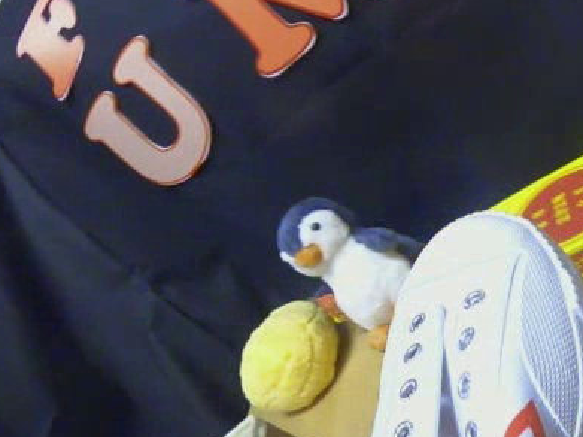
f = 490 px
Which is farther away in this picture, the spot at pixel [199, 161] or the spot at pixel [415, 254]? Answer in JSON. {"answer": "spot at pixel [199, 161]"}
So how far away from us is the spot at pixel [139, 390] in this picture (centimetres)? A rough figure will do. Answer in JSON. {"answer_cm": 116}
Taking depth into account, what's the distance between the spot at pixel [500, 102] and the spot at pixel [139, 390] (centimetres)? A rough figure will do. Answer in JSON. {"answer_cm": 109}
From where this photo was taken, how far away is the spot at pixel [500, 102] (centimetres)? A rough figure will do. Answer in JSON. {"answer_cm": 66}
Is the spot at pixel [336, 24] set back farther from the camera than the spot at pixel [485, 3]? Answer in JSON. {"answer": true}
